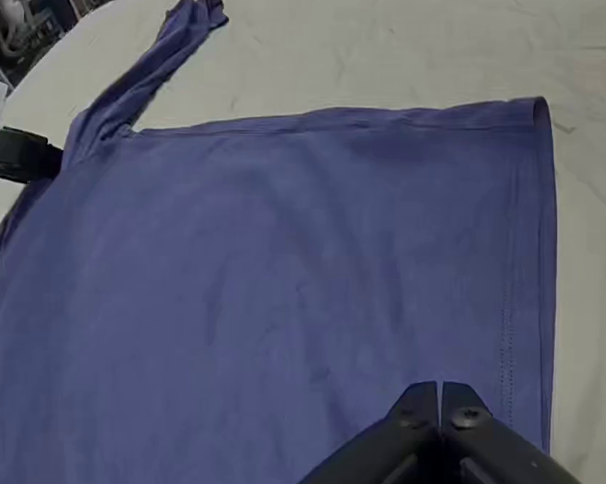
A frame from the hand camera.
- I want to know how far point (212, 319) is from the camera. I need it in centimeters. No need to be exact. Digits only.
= 24
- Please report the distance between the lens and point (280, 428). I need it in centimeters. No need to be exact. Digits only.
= 19
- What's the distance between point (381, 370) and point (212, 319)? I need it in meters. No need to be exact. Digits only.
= 0.11
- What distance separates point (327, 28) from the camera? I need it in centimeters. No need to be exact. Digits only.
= 39
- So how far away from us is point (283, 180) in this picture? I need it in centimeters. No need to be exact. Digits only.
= 28
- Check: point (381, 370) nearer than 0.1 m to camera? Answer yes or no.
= No.
